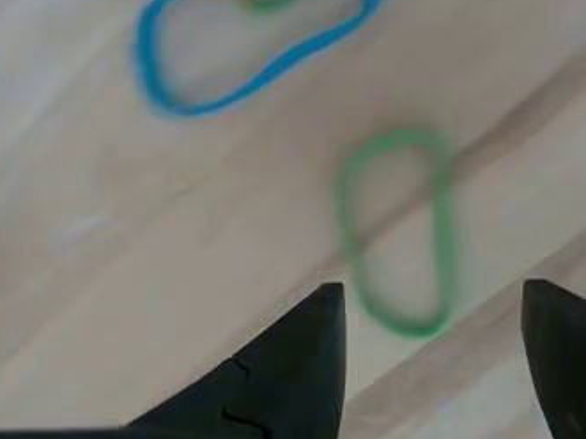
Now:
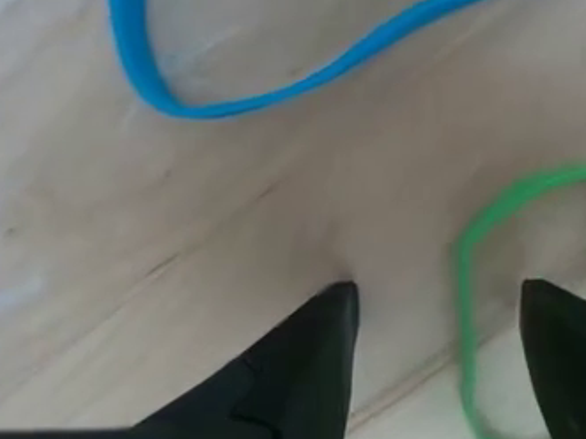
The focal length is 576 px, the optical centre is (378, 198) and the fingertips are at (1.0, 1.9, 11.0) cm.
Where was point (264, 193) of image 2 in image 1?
[229, 154]
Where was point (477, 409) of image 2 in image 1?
[369, 293]
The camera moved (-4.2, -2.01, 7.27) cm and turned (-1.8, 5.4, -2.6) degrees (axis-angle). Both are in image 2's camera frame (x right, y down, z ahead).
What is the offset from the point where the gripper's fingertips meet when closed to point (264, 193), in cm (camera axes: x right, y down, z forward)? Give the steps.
Same point in image 1: (229, 154)
Lens distortion: small
Corrected for the turn = (229, 154) rotated by (1.8, -5.4, 2.6) degrees = (172, 126)
Parallax in x = 172 - 264 = -92 px
Pixels from centre = 172 - 378 = -206 px
Depth = (focal length * move right - pixels from centre * move ahead) / parallax = (576 * (-4.2) - (-206) * 7.27) / (-92) = (-2419.2 - (-1497.62)) / (-92) = -921.58 / (-92) = 10.0 cm
Right of the camera = (x - centre x) * depth / focal length = (264 - 378) * 10.0 / 576 = -2.0 cm
Down from the camera = (y - centre y) * depth / focal length = (193 - 198) * 10.0 / 576 = -0.1 cm
From the fingertips = (right, down, depth) - fingertips = (-2.0, -0.1, 10.0) - (1.0, 1.9, 11.0) = (-3.0, -2.0, -1.0) cm
Would closing now pinch that exact spot? no
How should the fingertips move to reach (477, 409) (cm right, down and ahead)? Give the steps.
Same point in image 1: (369, 293)
Lens distortion: small
Corrected for the turn = (369, 293) rotated by (1.8, -5.4, 2.6) degrees = (311, 273)
Parallax in x = 311 - 477 = -166 px
Pixels from centre = 311 - 378 = -67 px
Depth = (focal length * move right - pixels from centre * move ahead) / parallax = (576 * (-4.2) - (-67) * 7.27) / (-166) = (-2419.2 - (-487.09)) / (-166) = -1932.11 / (-166) = 11.6 cm
Right of the camera = (x - centre x) * depth / focal length = (477 - 378) * 11.6 / 576 = 2.0 cm
Down from the camera = (y - centre y) * depth / focal length = (409 - 198) * 11.6 / 576 = 4.2 cm
From the fingertips = (right, down, depth) - fingertips = (2.0, 4.2, 11.6) - (1.0, 1.9, 11.0) = (1.0, 2.3, 0.6) cm
Would closing now pinch that exact spot? no
